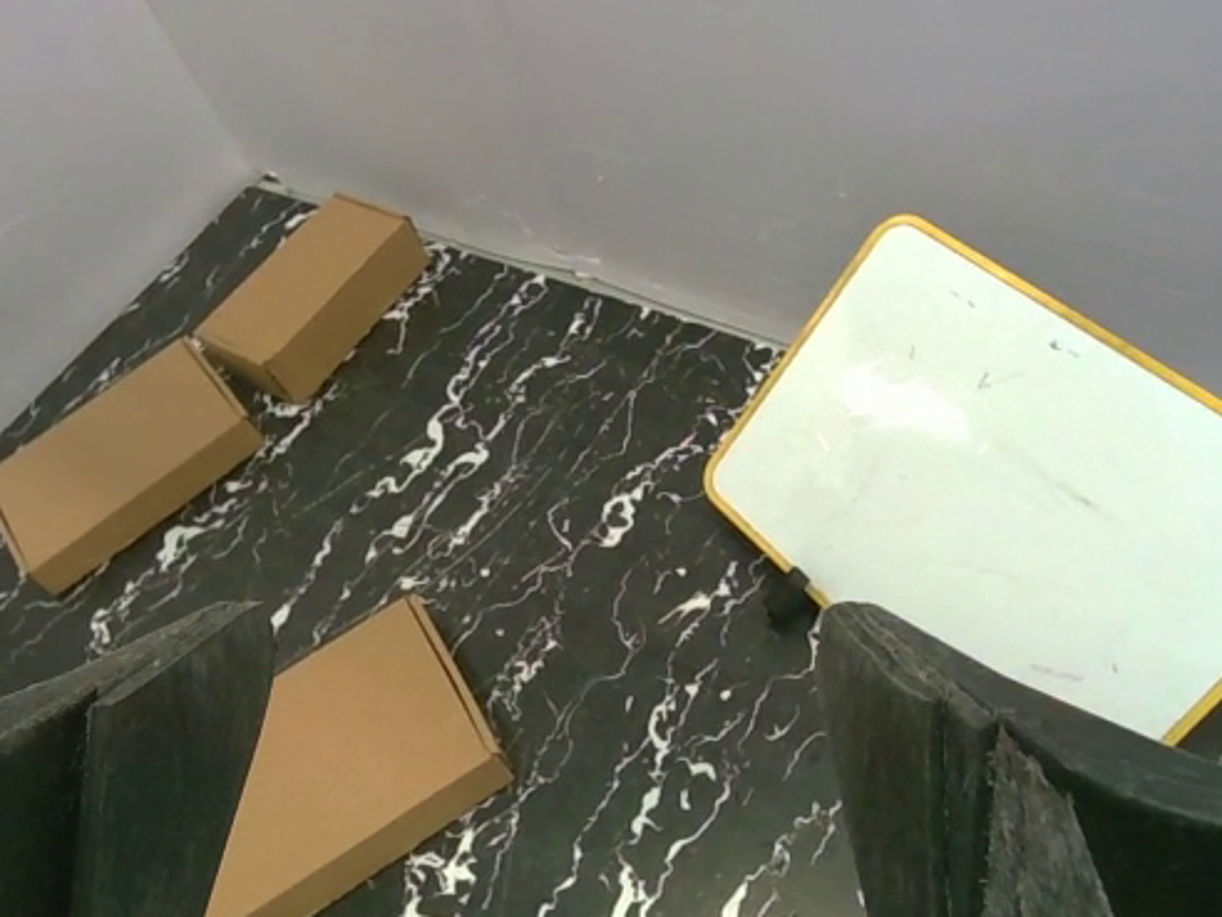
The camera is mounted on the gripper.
The physical length of the box seen at column 135, row 453 comes to roughly 202 millimeters.
The camera is separated from the box seen at column 135, row 453 by 770 millimeters.
